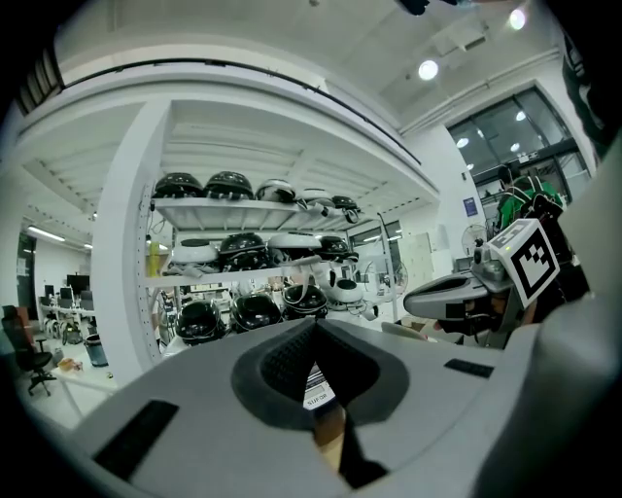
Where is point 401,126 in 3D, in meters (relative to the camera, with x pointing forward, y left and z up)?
(3.433, -2.802, 3.776)

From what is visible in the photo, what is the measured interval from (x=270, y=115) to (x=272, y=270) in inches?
47.68

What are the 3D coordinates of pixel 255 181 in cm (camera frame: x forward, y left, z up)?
(218.7, 93.7, 106.4)

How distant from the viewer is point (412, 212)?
3929 mm

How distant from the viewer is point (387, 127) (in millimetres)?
3187

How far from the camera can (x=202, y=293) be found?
13.776 feet

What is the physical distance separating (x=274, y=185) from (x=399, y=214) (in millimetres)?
4514

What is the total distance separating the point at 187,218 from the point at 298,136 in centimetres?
120.3

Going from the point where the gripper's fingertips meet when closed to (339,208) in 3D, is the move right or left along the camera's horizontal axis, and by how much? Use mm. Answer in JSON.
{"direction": "right", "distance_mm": 223}

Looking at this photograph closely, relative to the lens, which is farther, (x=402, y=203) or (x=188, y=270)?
(x=402, y=203)

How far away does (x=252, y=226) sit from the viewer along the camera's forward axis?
4.306 feet

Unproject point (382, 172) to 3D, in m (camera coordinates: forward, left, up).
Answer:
(1.937, -1.037, 1.105)

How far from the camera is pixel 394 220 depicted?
4.453 m

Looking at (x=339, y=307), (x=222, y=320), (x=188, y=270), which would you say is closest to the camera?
(x=188, y=270)

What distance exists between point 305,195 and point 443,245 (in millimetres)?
3965

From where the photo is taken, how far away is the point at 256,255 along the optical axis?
2.642 feet

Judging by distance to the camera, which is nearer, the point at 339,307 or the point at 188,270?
the point at 188,270

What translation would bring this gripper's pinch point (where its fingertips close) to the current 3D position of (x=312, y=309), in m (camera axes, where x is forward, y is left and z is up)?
(0.869, 0.010, -0.388)

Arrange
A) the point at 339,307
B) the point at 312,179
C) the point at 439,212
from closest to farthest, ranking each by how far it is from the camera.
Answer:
the point at 339,307 → the point at 312,179 → the point at 439,212

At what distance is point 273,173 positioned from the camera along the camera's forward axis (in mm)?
2102

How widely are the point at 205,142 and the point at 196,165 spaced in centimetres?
45.5

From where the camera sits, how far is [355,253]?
44.47 inches

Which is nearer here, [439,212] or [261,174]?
[261,174]

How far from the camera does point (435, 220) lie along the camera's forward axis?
331.9cm

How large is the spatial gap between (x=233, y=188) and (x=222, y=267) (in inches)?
18.47

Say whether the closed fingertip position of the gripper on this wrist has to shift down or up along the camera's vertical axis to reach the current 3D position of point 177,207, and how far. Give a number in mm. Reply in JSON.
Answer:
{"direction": "up", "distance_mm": 271}

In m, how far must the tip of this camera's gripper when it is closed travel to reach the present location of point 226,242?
0.869
